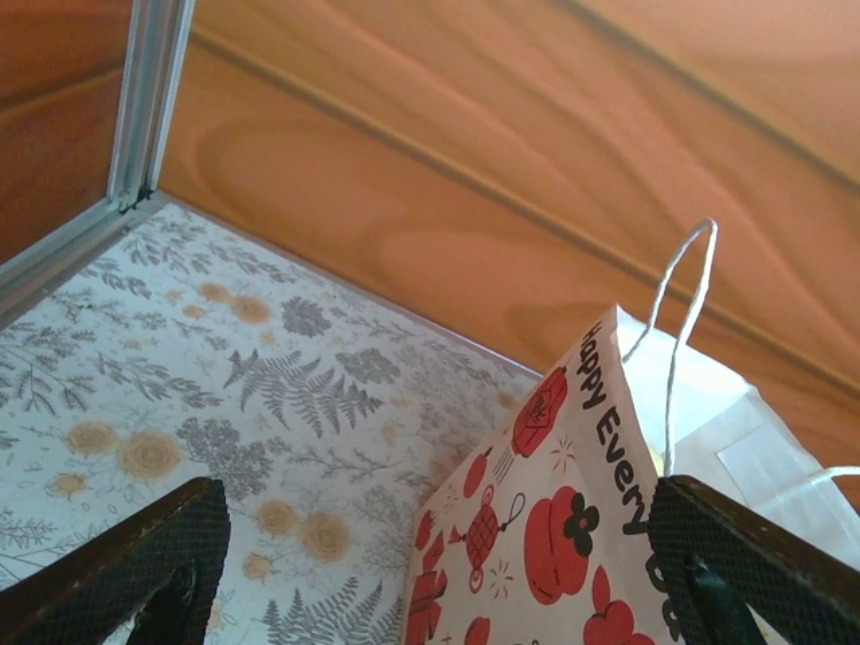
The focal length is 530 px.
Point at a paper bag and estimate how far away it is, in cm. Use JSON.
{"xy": [532, 550], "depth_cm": 27.5}
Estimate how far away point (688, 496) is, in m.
0.082
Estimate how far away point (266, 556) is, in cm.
37.8
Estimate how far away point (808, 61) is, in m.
0.507
